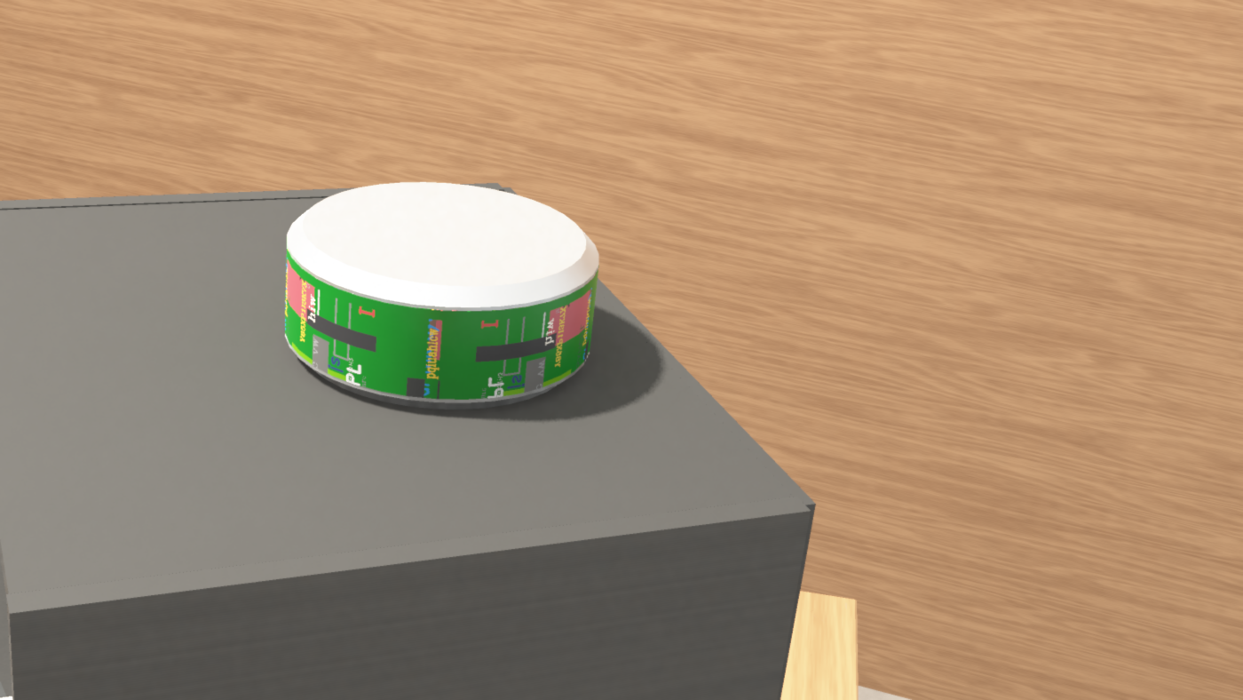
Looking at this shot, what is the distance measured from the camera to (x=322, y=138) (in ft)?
8.311

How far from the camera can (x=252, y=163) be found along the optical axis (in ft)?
8.484

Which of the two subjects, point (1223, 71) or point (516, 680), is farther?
point (1223, 71)

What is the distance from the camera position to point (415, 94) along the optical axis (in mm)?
2460

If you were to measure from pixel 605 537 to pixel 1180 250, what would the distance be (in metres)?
1.988

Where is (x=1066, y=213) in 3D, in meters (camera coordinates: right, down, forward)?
(0.601, -0.184, 2.242)

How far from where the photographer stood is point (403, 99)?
97.19 inches

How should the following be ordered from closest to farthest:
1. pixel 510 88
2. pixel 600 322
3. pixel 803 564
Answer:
pixel 803 564
pixel 600 322
pixel 510 88

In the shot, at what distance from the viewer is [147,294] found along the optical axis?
479 millimetres

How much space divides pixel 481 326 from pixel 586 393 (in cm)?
4.3

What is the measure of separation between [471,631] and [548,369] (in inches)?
3.35

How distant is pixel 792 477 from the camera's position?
2514mm

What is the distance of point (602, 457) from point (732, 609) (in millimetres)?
50

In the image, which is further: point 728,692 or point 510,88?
point 510,88

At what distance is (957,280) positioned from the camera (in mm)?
2322

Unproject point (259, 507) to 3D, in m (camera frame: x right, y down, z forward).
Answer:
(-0.083, 0.036, 0.380)

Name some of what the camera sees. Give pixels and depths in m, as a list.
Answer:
- can (439, 294): 0.418 m

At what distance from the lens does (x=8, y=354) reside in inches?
17.13
